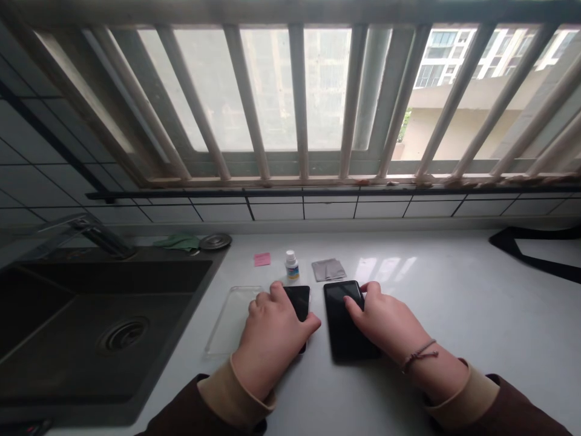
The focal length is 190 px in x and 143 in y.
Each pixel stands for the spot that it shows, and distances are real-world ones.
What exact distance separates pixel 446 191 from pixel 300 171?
1.309 ft

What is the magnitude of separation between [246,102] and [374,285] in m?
0.530

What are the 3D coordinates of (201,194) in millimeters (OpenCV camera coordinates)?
(-230, -81, 542)

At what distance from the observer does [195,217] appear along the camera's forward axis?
0.617 metres

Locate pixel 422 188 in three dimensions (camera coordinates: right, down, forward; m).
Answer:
(0.349, -0.104, 0.473)

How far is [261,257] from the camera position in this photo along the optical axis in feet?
1.704

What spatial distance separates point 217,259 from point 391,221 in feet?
1.691

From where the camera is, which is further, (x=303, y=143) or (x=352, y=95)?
(x=303, y=143)

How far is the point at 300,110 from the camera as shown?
0.386 m

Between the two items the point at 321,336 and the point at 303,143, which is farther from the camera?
the point at 303,143

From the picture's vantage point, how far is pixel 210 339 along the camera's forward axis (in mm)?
353

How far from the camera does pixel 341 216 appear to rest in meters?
0.561

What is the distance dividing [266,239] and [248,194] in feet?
0.607

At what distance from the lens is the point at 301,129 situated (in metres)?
0.409

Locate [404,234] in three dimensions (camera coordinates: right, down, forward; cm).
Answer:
(34.5, 6.8, 54.9)

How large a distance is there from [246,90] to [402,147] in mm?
2902

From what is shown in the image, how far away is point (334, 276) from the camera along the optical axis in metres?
0.444

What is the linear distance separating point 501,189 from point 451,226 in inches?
6.96

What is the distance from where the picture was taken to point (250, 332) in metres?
0.285

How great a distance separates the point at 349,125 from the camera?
1.305 feet
